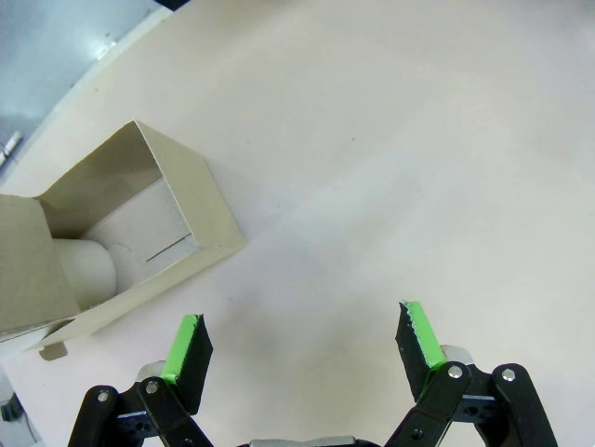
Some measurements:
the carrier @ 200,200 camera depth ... 8.0 inches.
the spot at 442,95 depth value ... 9.5 inches.
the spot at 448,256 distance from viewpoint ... 9.1 inches.
